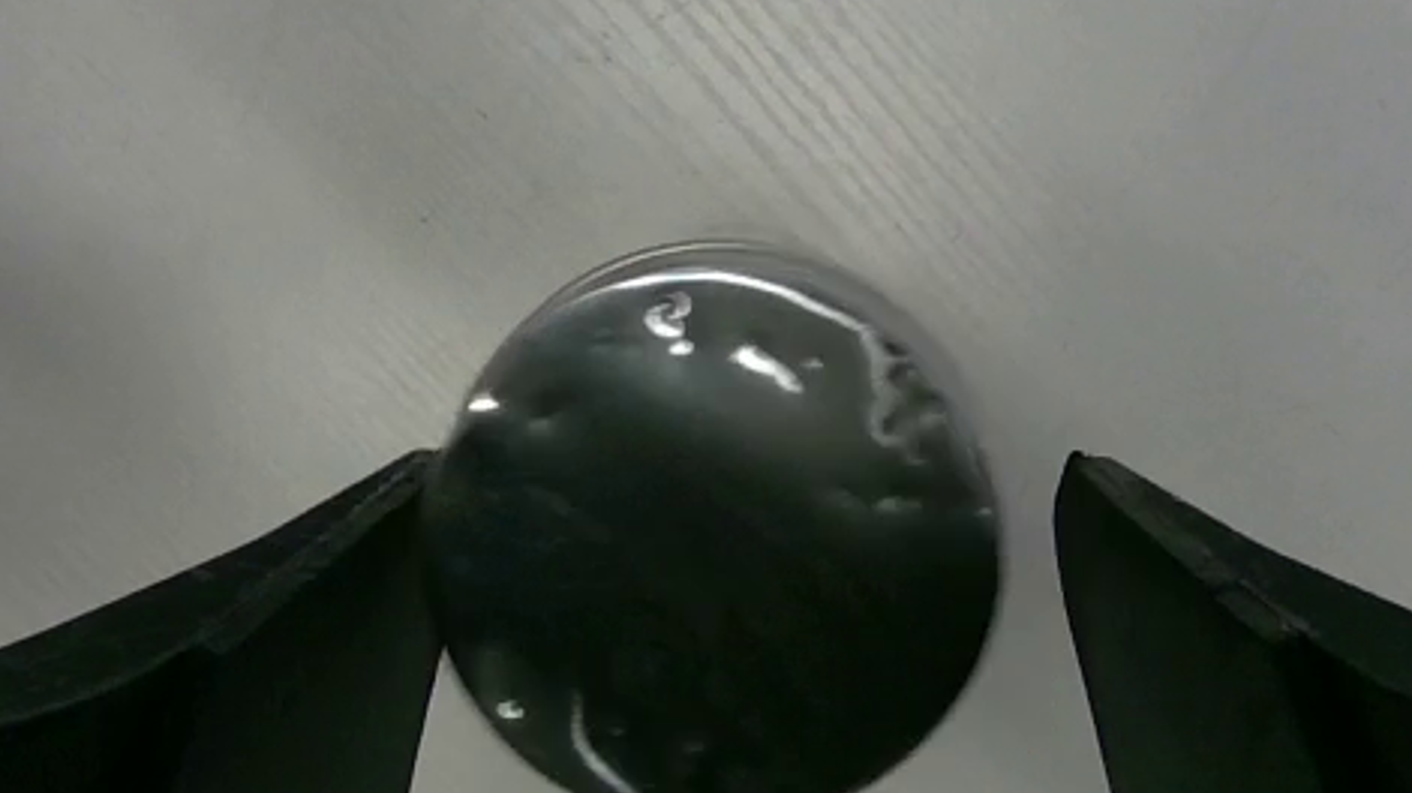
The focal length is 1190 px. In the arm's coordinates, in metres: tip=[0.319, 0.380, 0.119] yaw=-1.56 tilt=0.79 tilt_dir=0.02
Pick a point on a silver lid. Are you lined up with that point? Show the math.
Silver lid: at (713, 533)
Going straight down, the gripper lands at: (753, 476)
Error right in the picture ≈ -0.003 m
Error up in the picture ≈ 0.003 m
Picture right, in the arm's axes = (cos(yaw), sin(yaw)) = (cos(-1.56), sin(-1.56)) = (0.011, -1.000)
Picture up, in the arm's axes = (-sin(yaw), cos(yaw)) = (1.000, 0.011)
Move = error right * picture right + error up * picture up = -0.003 * (0.011, -1.000) + 0.003 * (1.000, 0.011) = (0.003, 0.003) m
Goal = tip + move = (0.319, 0.380) + (0.003, 0.003) = (0.322, 0.383) m
Length of the move = sqrt(0.003^2 + 0.003^2) = 0.004 m
Lined up (within 0.02 m)? 0.004 < 0.02, so yes
